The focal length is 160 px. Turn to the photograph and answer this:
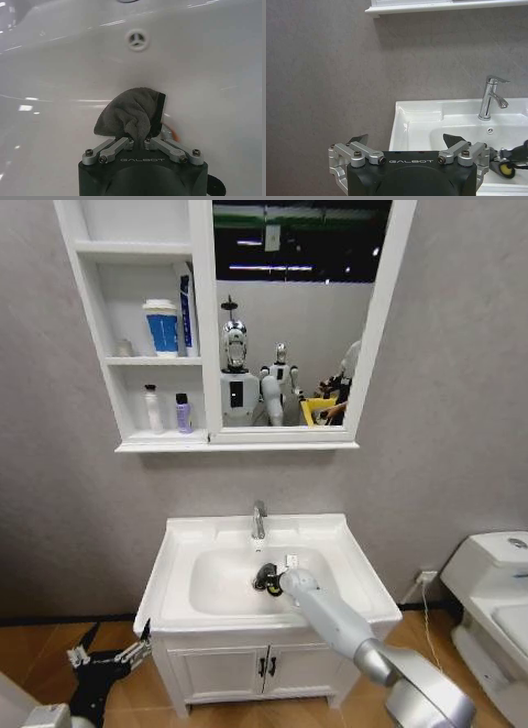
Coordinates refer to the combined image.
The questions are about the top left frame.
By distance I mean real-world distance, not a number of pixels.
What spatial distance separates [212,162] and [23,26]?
0.321 meters

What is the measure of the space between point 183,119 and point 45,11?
254 millimetres

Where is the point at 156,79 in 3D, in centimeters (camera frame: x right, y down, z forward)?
(3.7, -2.7, 21.5)

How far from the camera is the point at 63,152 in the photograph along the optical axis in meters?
0.248

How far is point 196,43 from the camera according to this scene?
0.180m

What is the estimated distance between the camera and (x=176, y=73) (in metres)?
0.206

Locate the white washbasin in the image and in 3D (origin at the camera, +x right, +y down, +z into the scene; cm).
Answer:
(62,81), at (-10.0, -2.6, 23.8)

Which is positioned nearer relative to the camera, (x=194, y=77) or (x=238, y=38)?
(x=238, y=38)

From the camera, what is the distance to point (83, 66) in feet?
0.713

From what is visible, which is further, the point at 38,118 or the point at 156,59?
the point at 38,118

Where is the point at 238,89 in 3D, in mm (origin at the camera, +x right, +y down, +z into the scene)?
(137, -12, 198)

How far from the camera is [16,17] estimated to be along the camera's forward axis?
0.246 metres

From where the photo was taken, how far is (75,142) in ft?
0.815

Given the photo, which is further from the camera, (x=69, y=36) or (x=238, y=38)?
(x=69, y=36)

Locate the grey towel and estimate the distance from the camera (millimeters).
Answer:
[131, 112], 200 millimeters

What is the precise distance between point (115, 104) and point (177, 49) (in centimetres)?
10.1

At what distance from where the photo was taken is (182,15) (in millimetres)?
170

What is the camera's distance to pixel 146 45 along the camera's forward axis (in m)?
0.187

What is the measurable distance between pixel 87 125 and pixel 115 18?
6.21 inches
